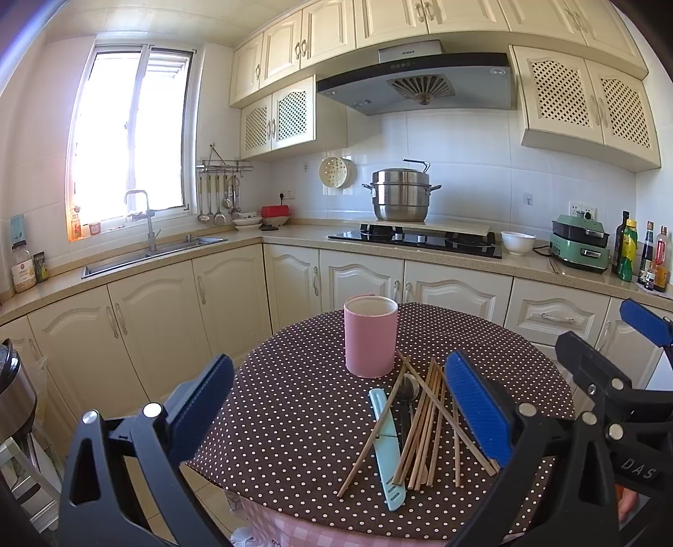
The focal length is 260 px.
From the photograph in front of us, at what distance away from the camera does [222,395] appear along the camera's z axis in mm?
95

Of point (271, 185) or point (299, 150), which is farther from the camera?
point (271, 185)

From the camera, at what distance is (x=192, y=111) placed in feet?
4.338

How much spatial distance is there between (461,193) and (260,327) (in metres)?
1.365

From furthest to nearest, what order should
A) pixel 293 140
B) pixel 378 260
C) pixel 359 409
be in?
pixel 293 140, pixel 378 260, pixel 359 409

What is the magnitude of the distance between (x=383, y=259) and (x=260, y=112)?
1.420 metres

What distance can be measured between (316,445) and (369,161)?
5.164 ft

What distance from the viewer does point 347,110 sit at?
4.780 feet

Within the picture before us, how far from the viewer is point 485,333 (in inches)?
18.90

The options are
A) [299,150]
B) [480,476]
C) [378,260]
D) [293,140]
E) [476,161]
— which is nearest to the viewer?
[480,476]

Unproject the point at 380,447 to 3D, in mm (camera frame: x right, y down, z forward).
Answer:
(47, 189, 249)

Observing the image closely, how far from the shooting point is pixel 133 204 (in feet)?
3.857

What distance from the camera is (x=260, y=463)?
0.228 meters

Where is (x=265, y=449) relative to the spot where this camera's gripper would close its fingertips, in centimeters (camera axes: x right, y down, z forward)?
(-8.5, 16.1, 11.8)

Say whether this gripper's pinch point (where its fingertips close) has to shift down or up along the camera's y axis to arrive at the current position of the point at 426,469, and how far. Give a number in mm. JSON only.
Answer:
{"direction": "down", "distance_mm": 168}

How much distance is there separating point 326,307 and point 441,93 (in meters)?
1.234

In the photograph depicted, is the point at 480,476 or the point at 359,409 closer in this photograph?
the point at 480,476

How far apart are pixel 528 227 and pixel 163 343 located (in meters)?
1.867

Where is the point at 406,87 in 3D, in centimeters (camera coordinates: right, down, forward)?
(32.7, -93.9, 96.0)

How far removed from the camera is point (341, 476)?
21.7 centimetres

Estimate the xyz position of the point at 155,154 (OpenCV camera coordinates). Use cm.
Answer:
(-122.8, -85.0, 125.0)

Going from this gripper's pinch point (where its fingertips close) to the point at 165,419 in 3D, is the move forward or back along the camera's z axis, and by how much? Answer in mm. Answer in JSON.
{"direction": "back", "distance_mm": 69}

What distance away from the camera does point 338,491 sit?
0.652 ft

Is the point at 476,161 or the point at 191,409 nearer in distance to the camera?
the point at 191,409

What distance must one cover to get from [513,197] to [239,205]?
5.961ft

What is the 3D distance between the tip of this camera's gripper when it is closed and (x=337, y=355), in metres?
0.328

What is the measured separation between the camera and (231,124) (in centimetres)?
156.6
